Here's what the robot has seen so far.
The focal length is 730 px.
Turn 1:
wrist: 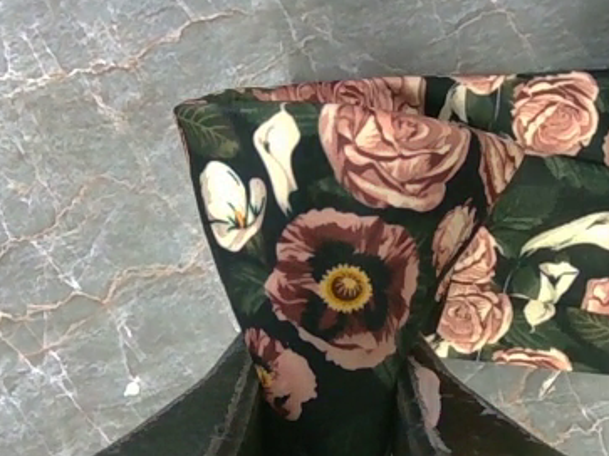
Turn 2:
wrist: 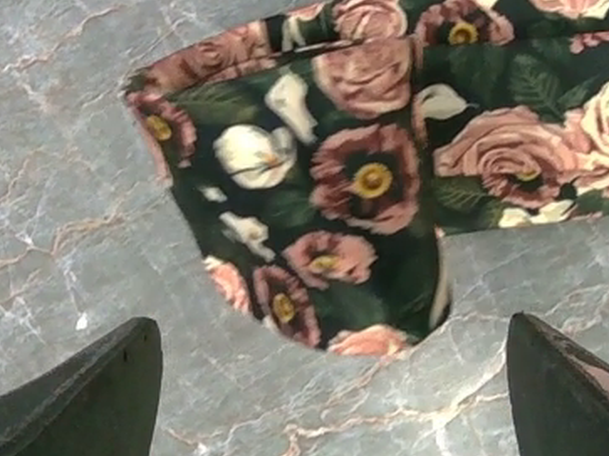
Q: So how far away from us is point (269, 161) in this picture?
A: around 13.9 centimeters
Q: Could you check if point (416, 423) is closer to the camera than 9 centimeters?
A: no
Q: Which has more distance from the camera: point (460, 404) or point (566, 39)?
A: point (460, 404)
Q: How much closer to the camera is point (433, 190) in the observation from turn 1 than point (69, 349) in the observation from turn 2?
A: 14.7 centimeters
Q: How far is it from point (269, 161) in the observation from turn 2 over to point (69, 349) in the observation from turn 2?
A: around 14.5 centimeters
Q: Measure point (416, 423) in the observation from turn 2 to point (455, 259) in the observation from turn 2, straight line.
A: around 5.4 centimeters
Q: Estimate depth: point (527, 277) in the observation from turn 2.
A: around 19.7 centimeters
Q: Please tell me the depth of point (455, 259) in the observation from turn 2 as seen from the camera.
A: around 20.2 centimeters
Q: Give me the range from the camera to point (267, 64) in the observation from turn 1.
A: around 17.6 centimeters
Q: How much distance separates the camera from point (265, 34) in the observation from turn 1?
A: around 17.5 centimeters
